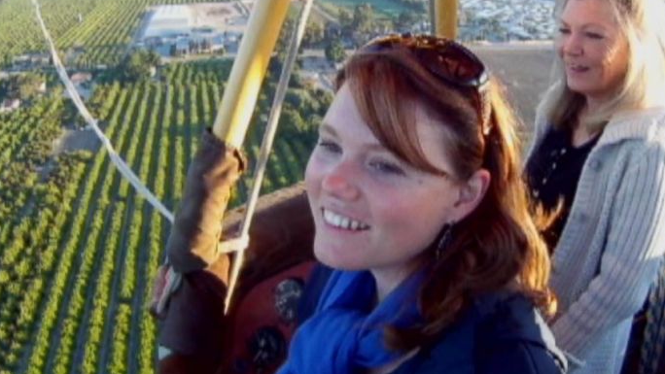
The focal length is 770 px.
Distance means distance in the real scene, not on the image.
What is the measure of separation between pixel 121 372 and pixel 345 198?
638 cm

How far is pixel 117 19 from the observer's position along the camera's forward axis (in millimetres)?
12225

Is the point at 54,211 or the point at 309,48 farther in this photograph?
the point at 54,211

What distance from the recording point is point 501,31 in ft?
12.3

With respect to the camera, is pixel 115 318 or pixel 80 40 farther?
pixel 80 40

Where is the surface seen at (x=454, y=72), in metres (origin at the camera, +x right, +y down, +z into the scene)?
(0.10, -0.10, 0.65)

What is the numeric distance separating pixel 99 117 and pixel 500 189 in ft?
39.5

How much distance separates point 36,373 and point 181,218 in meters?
6.08

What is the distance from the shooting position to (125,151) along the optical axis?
11.1 metres

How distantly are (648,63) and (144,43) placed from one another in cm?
1250

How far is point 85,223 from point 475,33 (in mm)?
7054

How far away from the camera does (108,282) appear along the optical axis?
8171 millimetres

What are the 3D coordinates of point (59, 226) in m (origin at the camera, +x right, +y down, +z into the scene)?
(-3.29, 0.48, 9.43)

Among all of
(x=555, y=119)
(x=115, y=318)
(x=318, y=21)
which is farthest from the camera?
(x=115, y=318)

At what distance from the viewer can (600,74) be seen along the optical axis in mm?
1018

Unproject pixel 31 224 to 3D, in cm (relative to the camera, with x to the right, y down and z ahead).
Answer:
(-359, 45, 935)

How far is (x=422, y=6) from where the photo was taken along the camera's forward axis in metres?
2.40

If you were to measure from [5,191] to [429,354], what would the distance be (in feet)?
34.2

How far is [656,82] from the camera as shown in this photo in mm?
997

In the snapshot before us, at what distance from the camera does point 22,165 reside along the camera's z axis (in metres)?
11.0

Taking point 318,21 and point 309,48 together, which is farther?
point 309,48

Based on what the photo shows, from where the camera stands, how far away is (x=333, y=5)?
5.39 meters

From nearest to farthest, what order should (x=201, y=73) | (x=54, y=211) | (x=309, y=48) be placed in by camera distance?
(x=309, y=48), (x=54, y=211), (x=201, y=73)
